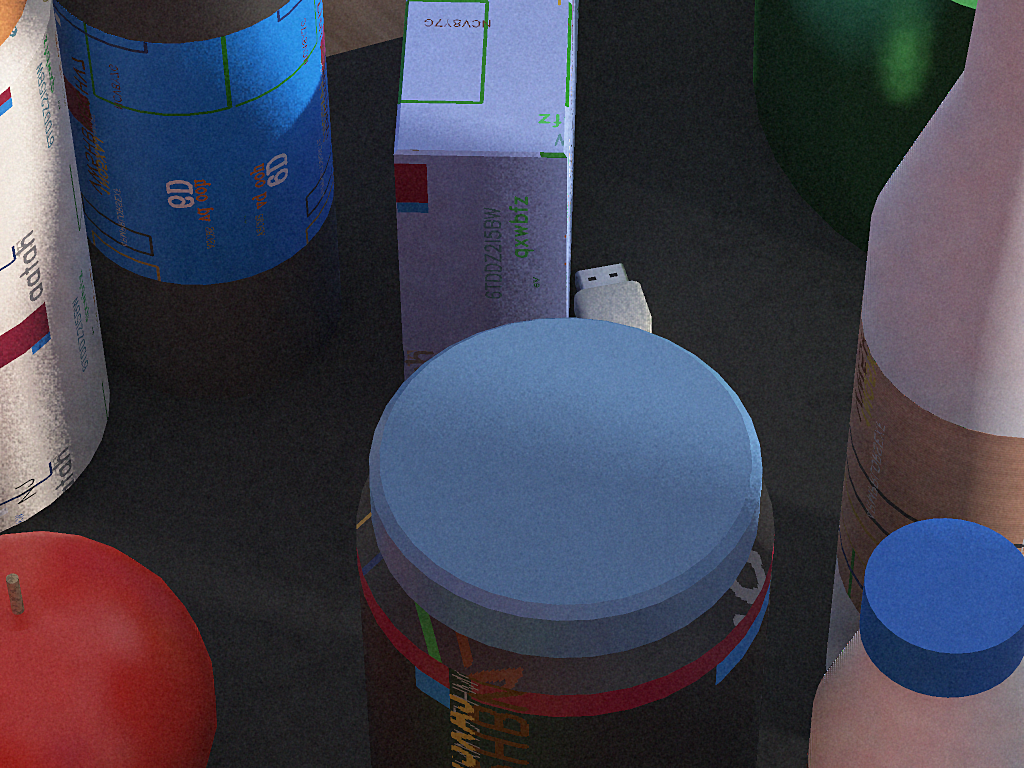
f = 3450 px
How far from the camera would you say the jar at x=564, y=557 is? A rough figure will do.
614 millimetres
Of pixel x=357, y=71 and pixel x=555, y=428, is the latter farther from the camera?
nope
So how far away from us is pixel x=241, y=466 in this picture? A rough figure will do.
801 millimetres
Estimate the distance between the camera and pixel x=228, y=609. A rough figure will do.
774 millimetres
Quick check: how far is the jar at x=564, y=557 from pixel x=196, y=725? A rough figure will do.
120 millimetres
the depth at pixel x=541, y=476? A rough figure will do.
626 millimetres
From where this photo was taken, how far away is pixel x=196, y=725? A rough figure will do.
701 millimetres
